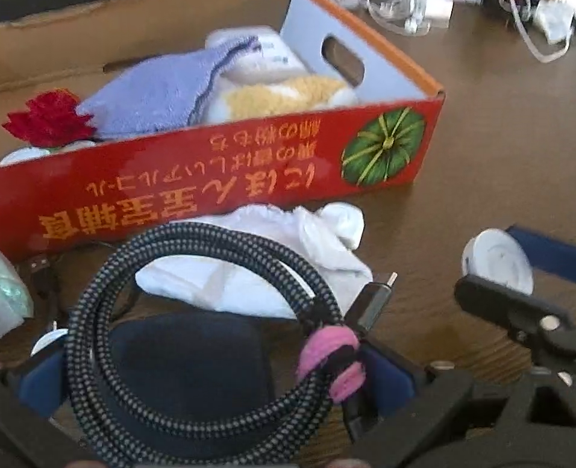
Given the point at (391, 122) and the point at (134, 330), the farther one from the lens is the point at (391, 122).
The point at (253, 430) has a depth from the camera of 12 cm.
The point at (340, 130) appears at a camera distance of 24 cm.
